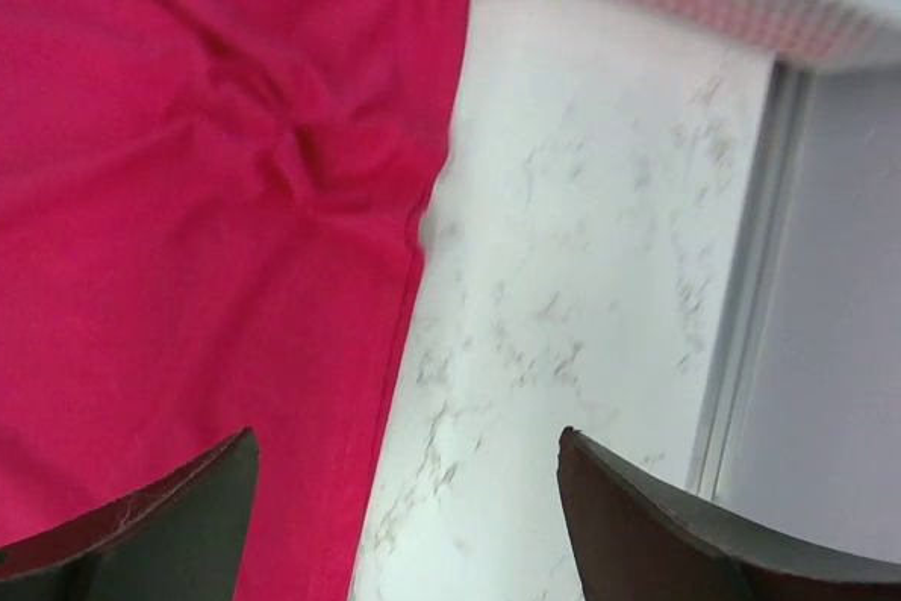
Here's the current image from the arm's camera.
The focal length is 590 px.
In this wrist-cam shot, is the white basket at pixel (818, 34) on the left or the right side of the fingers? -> right
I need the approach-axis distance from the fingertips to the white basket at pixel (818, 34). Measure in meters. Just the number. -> 0.248
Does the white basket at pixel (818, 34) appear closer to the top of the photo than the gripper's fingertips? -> yes
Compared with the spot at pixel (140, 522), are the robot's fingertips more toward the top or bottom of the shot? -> top
